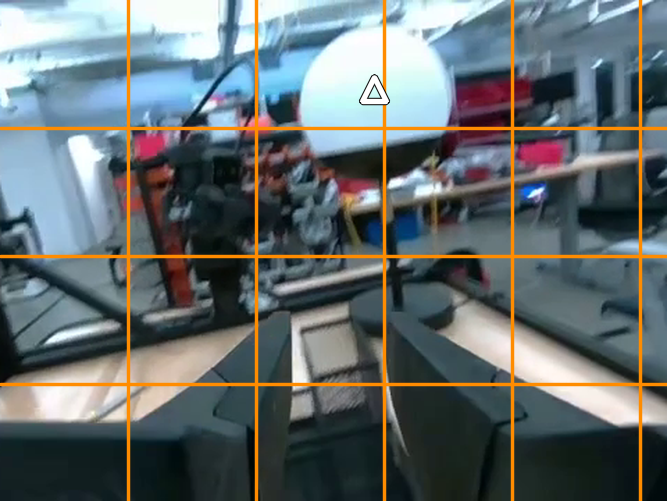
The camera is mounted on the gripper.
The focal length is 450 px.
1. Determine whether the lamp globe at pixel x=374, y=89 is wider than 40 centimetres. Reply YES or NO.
NO
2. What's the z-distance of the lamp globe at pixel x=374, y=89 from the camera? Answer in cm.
Depth: 53.3 centimetres.
